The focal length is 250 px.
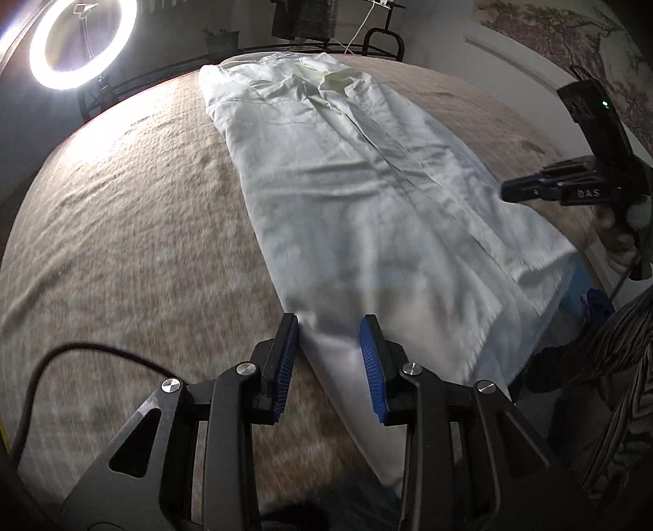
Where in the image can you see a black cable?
[54, 352]

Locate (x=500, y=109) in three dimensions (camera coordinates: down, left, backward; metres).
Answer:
(-0.366, -0.425, -0.425)

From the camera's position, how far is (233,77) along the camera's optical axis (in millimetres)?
269

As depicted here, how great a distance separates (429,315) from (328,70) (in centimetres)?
34.5

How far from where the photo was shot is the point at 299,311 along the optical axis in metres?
0.117

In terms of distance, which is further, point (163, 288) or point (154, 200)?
point (154, 200)

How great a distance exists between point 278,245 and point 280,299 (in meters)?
0.031

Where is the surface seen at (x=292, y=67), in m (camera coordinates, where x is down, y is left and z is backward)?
(-0.289, 0.053, -0.298)

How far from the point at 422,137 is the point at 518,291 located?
16.0cm

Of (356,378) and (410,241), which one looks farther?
(410,241)

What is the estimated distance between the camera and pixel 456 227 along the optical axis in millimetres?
158

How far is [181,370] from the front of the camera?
93 mm

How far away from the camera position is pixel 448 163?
0.188 m

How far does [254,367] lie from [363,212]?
11.0 centimetres

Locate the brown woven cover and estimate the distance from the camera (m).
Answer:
(122,244), 0.125 m

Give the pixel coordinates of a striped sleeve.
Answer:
(612, 367)

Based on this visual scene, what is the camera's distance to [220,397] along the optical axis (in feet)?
0.202

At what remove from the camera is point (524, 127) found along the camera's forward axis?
0.386 metres

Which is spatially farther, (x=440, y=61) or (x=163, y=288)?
(x=440, y=61)

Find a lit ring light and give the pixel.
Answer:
[82,44]

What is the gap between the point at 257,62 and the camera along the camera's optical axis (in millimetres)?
321
